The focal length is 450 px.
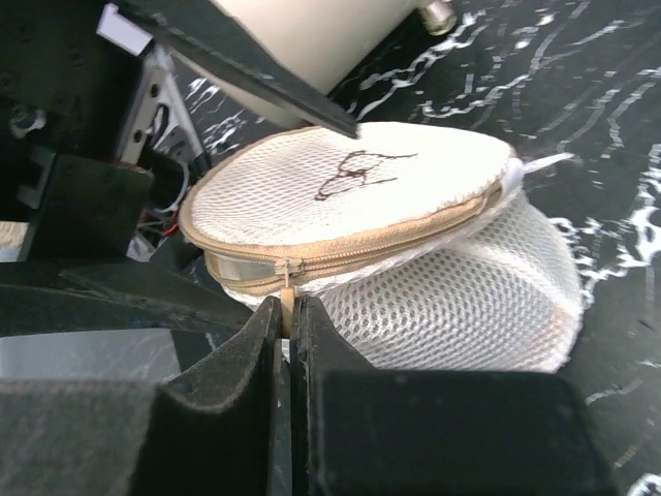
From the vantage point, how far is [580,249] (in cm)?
27.3

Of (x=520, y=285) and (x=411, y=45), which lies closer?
(x=520, y=285)

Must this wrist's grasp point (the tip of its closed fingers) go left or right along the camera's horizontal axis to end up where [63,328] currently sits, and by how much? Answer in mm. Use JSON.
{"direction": "left", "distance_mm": 72}

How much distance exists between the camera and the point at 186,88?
60.0cm

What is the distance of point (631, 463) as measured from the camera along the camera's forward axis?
9.04 inches

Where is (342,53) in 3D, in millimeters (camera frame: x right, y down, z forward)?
(9, -147, 339)

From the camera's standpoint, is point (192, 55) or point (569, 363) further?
point (569, 363)

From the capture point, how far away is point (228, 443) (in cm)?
5.1

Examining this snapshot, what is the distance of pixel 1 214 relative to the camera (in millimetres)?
150

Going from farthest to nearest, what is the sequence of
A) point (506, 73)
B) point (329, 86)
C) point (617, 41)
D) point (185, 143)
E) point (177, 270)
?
point (185, 143), point (177, 270), point (329, 86), point (506, 73), point (617, 41)

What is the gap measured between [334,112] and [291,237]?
47 mm

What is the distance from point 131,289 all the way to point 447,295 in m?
0.116

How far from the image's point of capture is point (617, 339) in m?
0.250

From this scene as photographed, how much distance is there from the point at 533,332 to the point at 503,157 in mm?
80

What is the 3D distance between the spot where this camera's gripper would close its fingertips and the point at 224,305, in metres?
0.039

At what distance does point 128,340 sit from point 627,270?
47.9 cm

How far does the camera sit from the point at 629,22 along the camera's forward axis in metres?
0.298

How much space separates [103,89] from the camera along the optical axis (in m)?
0.163

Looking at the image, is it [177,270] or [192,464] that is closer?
[192,464]

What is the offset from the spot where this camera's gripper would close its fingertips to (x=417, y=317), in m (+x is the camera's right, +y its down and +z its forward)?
(0.046, 0.007, 0.018)

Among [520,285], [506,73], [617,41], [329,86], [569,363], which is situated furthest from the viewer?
[329,86]

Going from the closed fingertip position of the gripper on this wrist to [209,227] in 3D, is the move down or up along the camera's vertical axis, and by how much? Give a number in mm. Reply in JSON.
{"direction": "up", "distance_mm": 26}

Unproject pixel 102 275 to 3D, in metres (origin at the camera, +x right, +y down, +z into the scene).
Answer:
(-0.081, 0.010, 0.156)

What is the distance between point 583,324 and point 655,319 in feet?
0.112

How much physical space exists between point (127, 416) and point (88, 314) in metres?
0.128

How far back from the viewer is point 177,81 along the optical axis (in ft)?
2.036

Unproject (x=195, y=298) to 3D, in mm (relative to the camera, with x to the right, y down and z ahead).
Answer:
(-52, 19, 171)
